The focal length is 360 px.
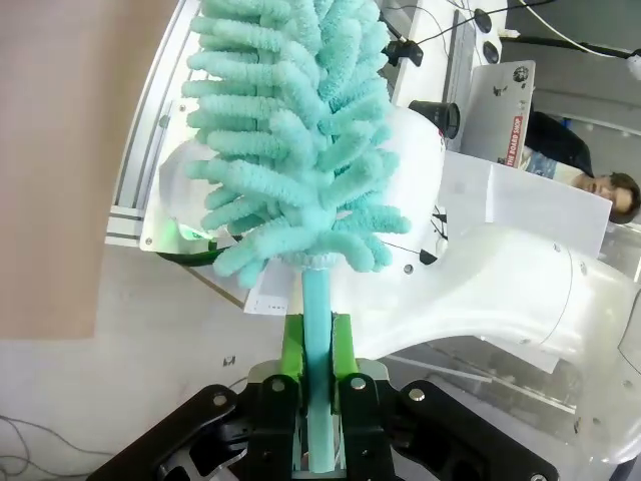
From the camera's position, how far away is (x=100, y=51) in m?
0.26

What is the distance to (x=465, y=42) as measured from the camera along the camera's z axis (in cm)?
79.7

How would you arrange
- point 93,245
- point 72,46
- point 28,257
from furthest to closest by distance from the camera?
point 93,245
point 28,257
point 72,46

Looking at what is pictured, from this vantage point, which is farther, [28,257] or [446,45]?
[446,45]

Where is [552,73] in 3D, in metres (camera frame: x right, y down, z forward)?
(2.023, -1.481, 2.357)

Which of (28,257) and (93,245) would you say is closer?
(28,257)

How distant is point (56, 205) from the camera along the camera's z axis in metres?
0.29

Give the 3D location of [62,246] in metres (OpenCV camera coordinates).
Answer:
(-0.251, -0.003, 0.304)

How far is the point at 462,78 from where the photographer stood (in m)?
0.81

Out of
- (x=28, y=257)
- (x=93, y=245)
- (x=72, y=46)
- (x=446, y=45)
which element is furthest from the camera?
(x=446, y=45)

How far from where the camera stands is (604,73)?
2.04m

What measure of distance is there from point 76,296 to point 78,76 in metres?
0.22

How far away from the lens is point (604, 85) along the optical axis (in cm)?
204.0

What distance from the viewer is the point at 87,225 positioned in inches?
12.50

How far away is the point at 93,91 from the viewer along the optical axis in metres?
0.27

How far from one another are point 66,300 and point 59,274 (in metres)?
0.03

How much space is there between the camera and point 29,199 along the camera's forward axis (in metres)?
0.26

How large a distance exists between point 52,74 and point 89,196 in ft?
0.42

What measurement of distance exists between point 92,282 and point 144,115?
19.4 cm

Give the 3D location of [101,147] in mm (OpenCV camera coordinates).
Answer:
(-204, -97, 300)

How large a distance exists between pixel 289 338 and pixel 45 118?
0.30 metres

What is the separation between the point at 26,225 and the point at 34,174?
1.96 inches

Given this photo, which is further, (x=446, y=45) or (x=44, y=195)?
(x=446, y=45)
